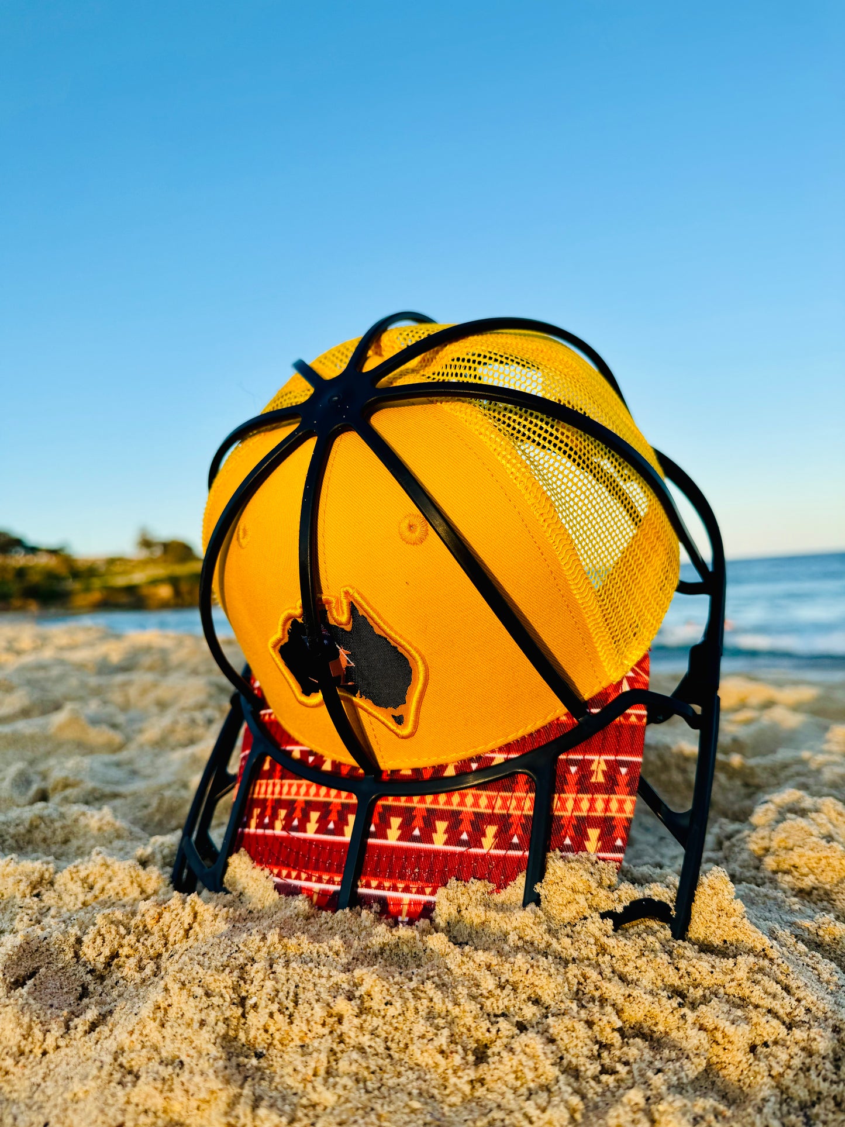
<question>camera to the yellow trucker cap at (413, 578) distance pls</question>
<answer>About 36.2 centimeters</answer>
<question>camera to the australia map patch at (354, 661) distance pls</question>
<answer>About 38.1 centimeters</answer>
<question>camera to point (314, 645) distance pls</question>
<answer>About 36.6 centimeters</answer>
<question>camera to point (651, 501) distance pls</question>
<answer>About 37.9 centimeters</answer>
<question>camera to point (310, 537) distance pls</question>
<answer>About 36.6 centimeters</answer>
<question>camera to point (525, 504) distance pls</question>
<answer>About 35.4 centimeters</answer>
